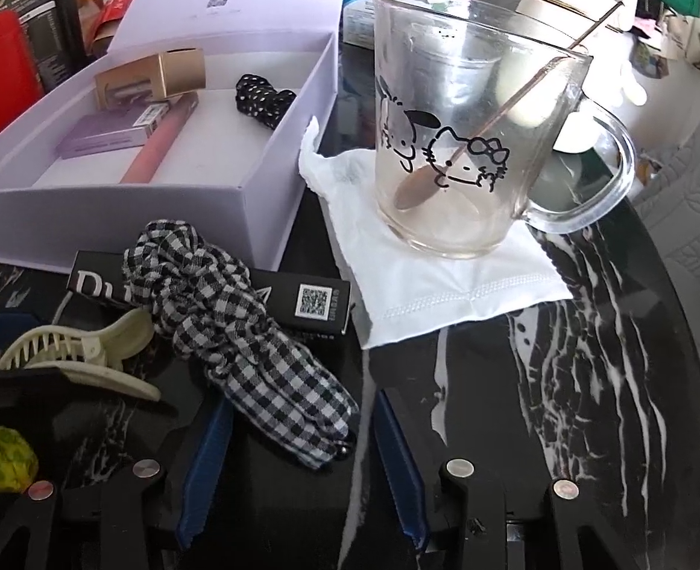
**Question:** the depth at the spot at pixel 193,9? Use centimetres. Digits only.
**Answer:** 24.5

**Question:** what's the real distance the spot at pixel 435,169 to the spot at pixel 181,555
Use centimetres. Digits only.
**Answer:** 16.1

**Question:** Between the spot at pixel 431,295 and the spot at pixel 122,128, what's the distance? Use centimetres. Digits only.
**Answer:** 23.7

